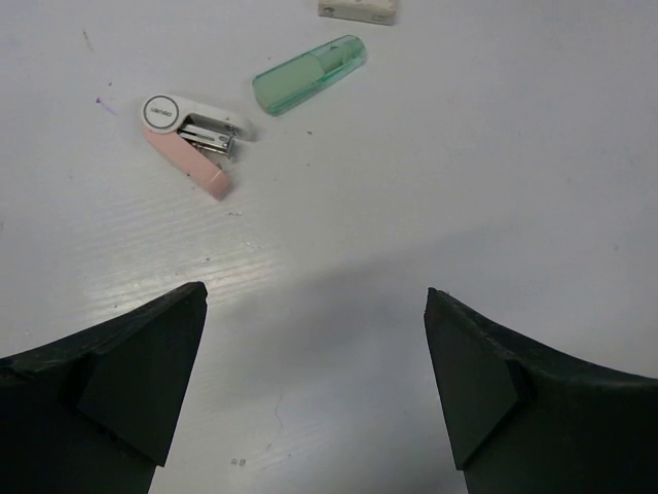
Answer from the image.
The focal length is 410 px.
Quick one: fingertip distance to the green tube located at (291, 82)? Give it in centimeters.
Looks like 17.7 cm.

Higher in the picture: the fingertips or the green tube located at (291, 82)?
In the picture, the green tube located at (291, 82) appears higher than the fingertips.

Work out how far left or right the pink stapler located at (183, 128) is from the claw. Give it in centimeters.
Probably 8.6 cm to the left.

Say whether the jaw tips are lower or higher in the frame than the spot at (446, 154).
In the frame, the jaw tips appear lower than the spot at (446, 154).

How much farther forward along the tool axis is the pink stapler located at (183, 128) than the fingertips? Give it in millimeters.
Approx. 136 mm.

